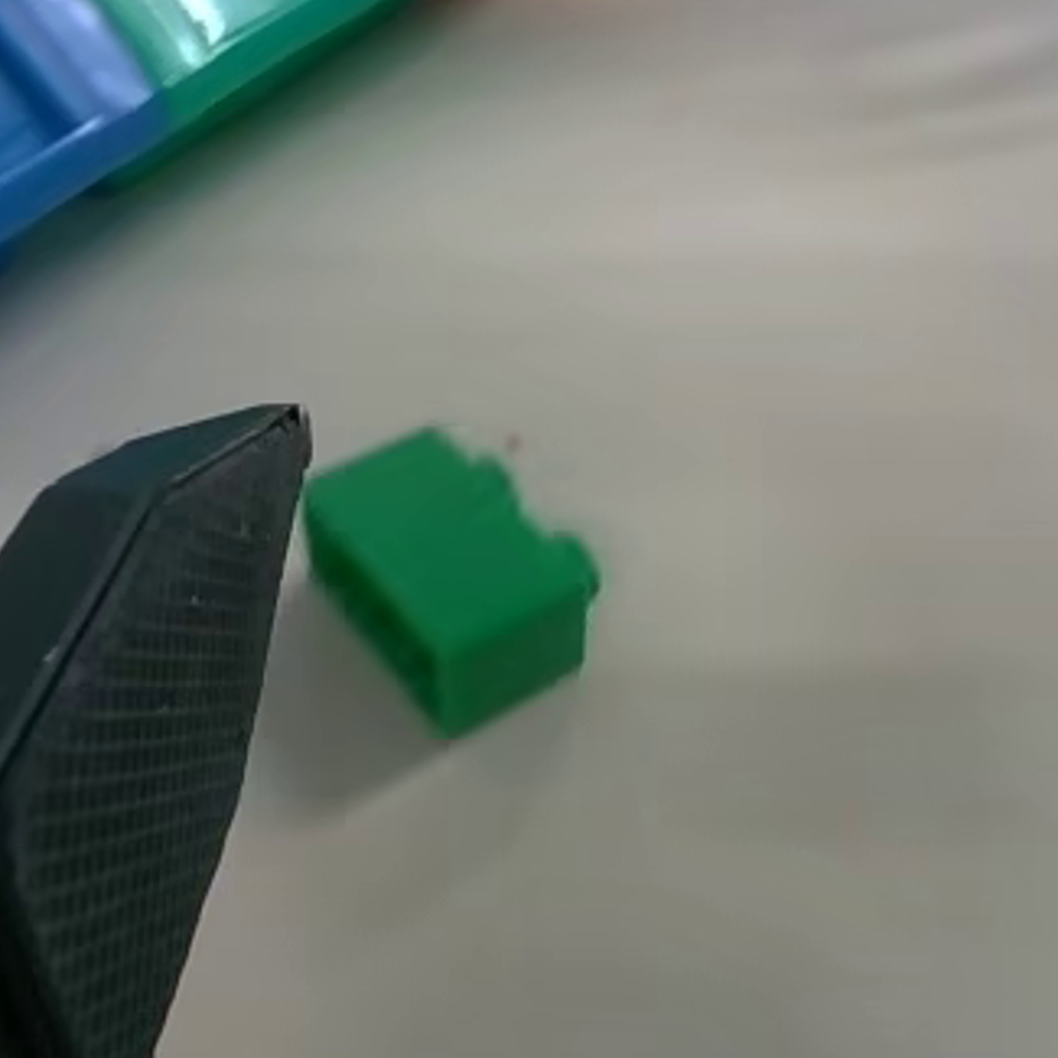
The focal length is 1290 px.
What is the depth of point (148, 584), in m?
0.070
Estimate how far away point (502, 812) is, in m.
0.131
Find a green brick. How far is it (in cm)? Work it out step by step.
Location: (473, 600)
Opposite edges: (362, 456), (549, 686)
Span in the image = √((549 − 362)² + (686 − 456)²) = 296 px
True span ≈ 3.4 cm
Depth = focal length × true span / span in the image = 1290 × 3.4 / 296 = 14.8 cm
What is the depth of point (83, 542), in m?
0.071
